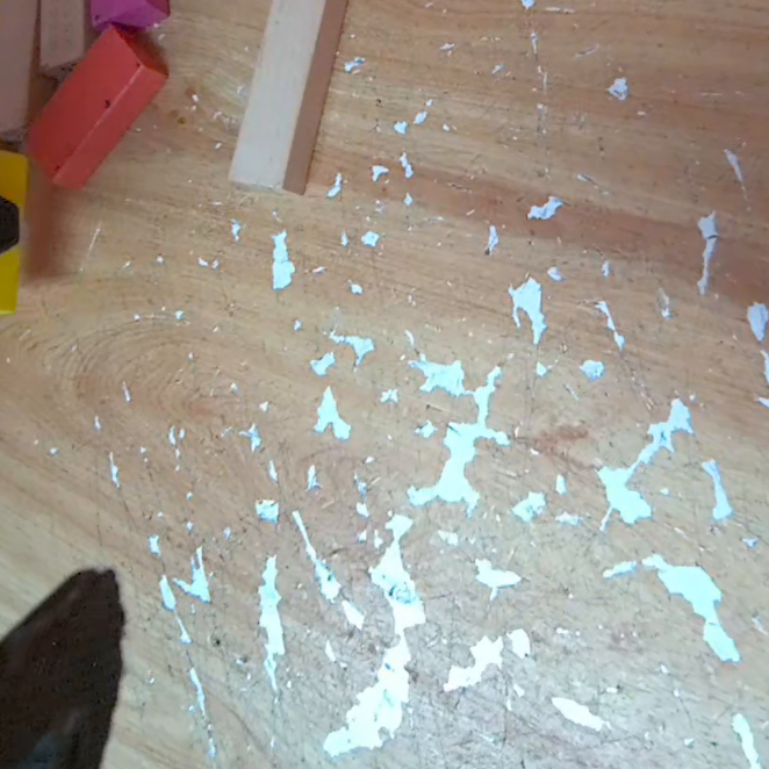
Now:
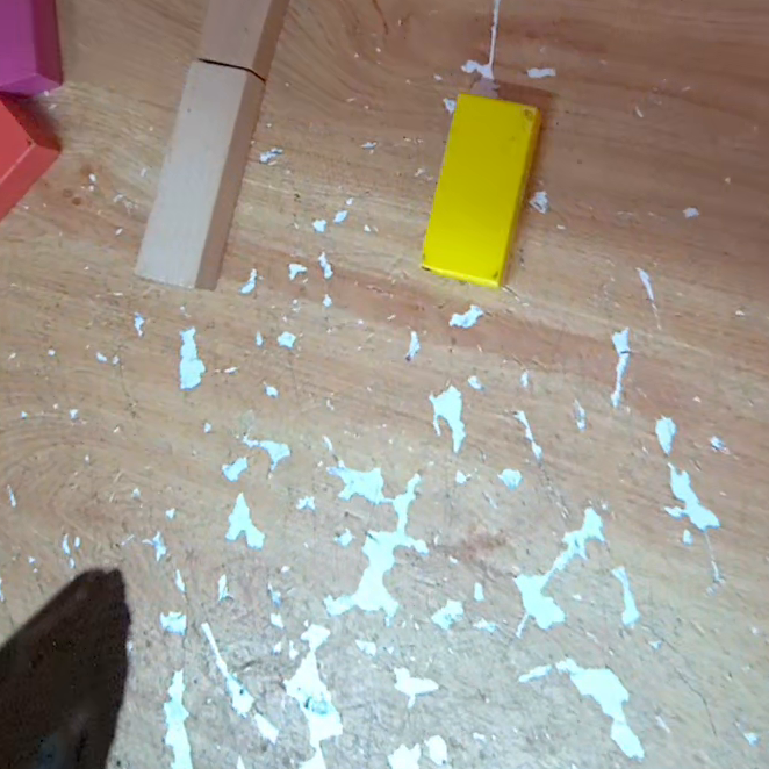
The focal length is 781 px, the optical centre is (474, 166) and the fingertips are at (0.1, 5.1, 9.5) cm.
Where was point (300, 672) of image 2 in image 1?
[384, 560]
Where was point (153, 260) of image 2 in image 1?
[243, 166]
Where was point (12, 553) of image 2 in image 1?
[126, 444]
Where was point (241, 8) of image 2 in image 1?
out of view
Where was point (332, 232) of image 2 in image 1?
[413, 133]
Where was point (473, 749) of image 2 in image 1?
[556, 644]
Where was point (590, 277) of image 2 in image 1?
[674, 161]
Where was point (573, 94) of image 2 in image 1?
out of view
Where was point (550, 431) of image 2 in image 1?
[632, 321]
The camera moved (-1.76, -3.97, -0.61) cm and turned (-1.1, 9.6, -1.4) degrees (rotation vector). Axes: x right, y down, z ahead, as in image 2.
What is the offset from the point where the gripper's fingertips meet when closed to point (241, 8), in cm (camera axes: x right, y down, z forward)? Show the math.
In image 1: out of view, so can't triangulate
Depth by eye ≈ 29.3 cm
Right of the camera ≈ -8.8 cm
Down from the camera ≈ -5.5 cm
Offset = (right, down, depth) - fingertips = (-8.8, -5.5, 29.3) - (0.1, 5.1, 9.5) = (-8.9, -10.6, 19.8) cm
Between the fingers? no
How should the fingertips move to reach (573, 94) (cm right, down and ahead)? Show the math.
In image 1: out of view, so can't triangulate
Depth by eye ≈ 27.6 cm
Right of the camera = (x - centre x) * depth / focal length = (573 - 474) * 27.6 / 781 = 3.5 cm
Down from the camera = (y - centre y) * depth / focal length = (94 - 166) * 27.6 / 781 = -2.5 cm
Offset = (right, down, depth) - fingertips = (3.5, -2.5, 27.6) - (0.1, 5.1, 9.5) = (3.4, -7.6, 18.1) cm
Between the fingers? no
